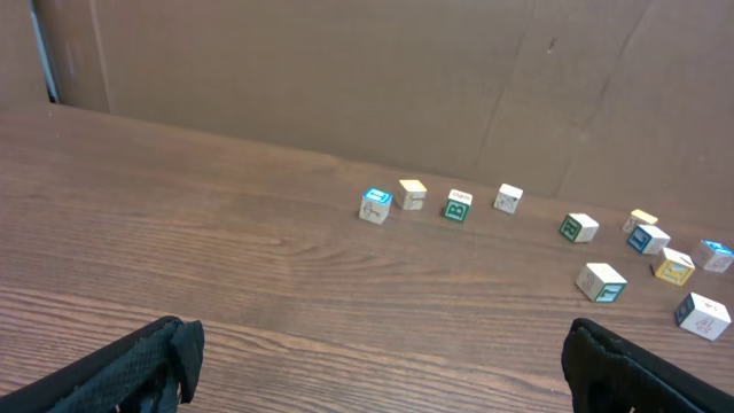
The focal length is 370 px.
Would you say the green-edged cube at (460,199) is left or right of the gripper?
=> right
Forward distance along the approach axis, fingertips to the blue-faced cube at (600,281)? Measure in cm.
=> 24.8
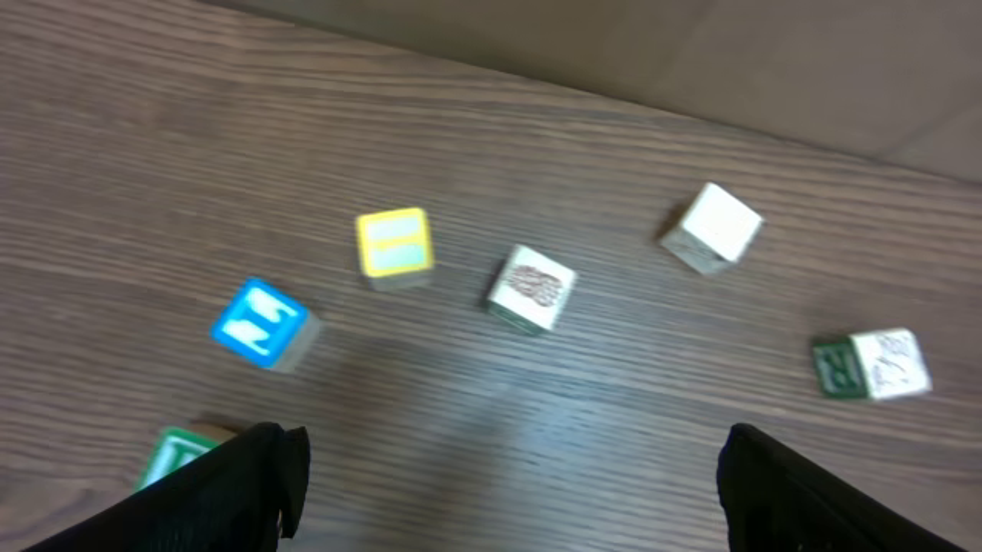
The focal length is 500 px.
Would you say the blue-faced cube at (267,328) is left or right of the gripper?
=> left
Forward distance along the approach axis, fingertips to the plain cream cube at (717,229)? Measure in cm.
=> 16.0
